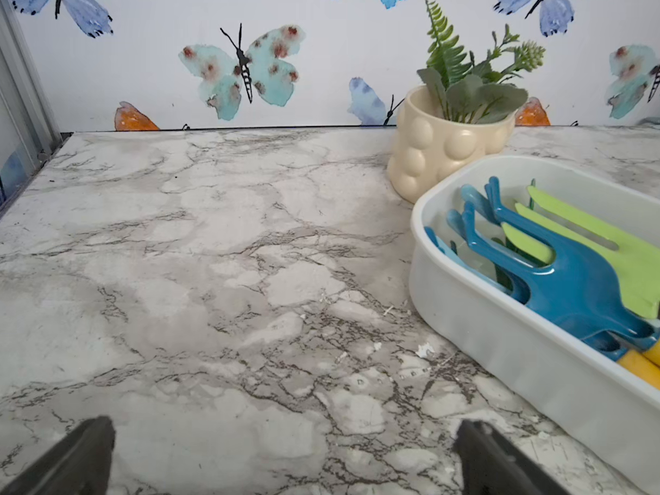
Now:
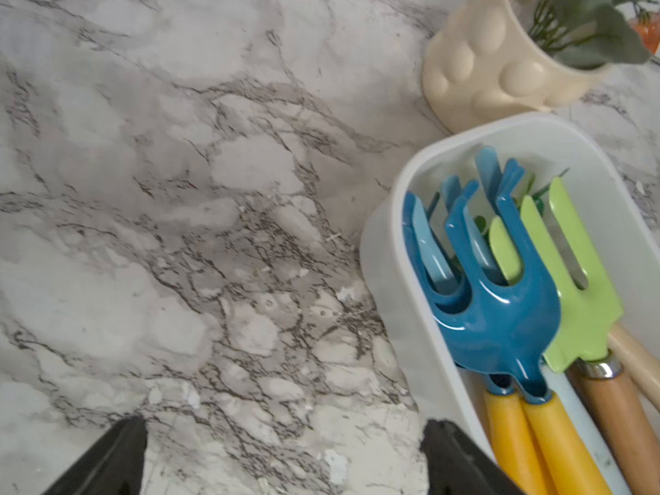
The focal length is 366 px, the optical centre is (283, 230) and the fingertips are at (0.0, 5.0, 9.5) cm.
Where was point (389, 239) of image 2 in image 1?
[435, 263]
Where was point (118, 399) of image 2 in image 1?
out of view
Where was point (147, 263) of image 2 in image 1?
[240, 386]
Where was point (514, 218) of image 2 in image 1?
[516, 217]
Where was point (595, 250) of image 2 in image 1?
[601, 219]
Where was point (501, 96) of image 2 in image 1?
[454, 163]
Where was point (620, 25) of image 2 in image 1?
[499, 90]
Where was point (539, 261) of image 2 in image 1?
[561, 236]
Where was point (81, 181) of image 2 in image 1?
[167, 341]
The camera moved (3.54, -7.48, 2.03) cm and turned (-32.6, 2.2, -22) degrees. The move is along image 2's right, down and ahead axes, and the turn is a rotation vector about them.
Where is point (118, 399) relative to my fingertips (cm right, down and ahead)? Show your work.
Same point in image 1: out of view, so can't triangulate
Depth ≈ 18.5 cm
Right of the camera ≈ -8.4 cm
Down from the camera ≈ 8.0 cm
Offset = (right, down, depth) - fingertips = (-8.4, 8.0, 18.5) - (0.0, 5.0, 9.5) = (-8.4, 3.0, 9.0) cm
Between the fingers? no
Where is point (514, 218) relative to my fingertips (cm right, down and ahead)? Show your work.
Same point in image 1: (516, 217)
Lens distortion: small
With the camera's turn undone = (516, 217) rotated by (32.6, -2.2, 22) degrees = (553, 94)
Parallax in y = 94 - 218 = -124 px
Pixels from centre = 94 - 230 = -136 px
Depth = (focal length * move down - pixels from centre * move ahead) / parallax = (366 * (-7.48) - (-136) * 2.03) / (-124) = (-2737.68 - (-276.08)) / (-124) = -2461.6 / (-124) = 19.9 cm
Right of the camera = (x - centre x) * depth / focal length = (514 - 283) * 19.9 / 366 = 12.6 cm
Down from the camera = (y - centre y) * depth / focal length = (218 - 230) * 19.9 / 366 = -0.7 cm
Offset = (right, down, depth) - fingertips = (12.6, -0.7, 19.9) - (0.0, 5.0, 9.5) = (12.6, -5.7, 10.4) cm
Between the fingers? no
